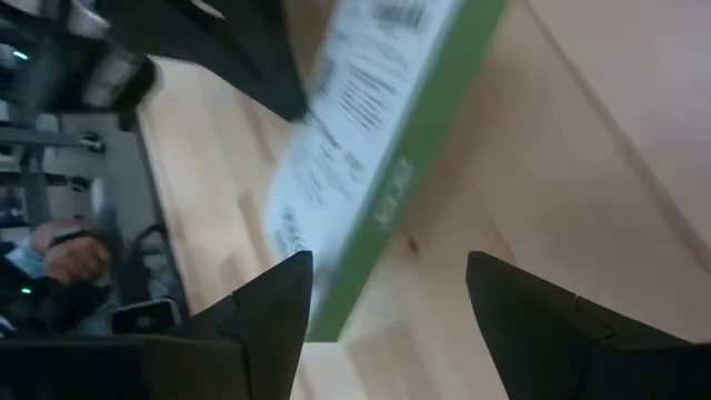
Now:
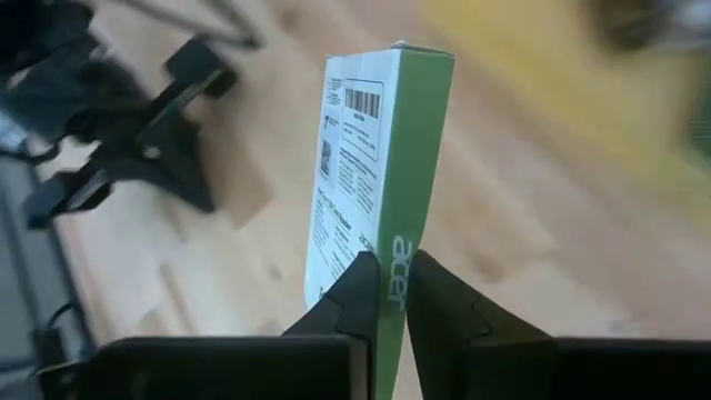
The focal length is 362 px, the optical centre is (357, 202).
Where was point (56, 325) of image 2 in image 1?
[143, 248]
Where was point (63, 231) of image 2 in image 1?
[147, 137]
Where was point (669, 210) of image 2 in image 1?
out of view
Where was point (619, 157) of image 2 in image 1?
out of view
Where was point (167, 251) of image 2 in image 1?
[246, 178]
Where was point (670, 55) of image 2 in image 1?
out of view
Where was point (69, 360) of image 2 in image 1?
[151, 295]
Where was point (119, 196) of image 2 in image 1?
[194, 93]
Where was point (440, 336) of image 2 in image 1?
on the gripper
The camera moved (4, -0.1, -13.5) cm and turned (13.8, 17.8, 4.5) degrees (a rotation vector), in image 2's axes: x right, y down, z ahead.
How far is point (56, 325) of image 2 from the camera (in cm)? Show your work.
Match in image 1: (143, 248)
Lens distortion: small
With the camera's turn undone = (143, 248) rotated by (-13.8, -17.8, -4.5) degrees = (-70, 402)
Disparity in x = -70 - 56 = -126 px
Pixels from centre = -70 - 357 = -427 px
Depth = (focal length * move right - pixels from centre * move ahead) / disparity = (362 * 4 - (-427) * (-13.5)) / (-126) = (1448 - 5764.5) / (-126) = -4316.5 / (-126) = 34.3 cm
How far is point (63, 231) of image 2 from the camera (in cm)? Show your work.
Match in image 1: (147, 137)
Lens distortion: small
With the camera's turn undone = (147, 137) rotated by (-13.8, -17.8, -4.5) degrees = (-43, 246)
Disparity in x = -43 - 63 = -106 px
Pixels from centre = -43 - 357 = -400 px
Depth = (focal length * move right - pixels from centre * move ahead) / disparity = (362 * 4 - (-400) * (-13.5)) / (-106) = (1448 - 5400) / (-106) = -3952 / (-106) = 37.3 cm
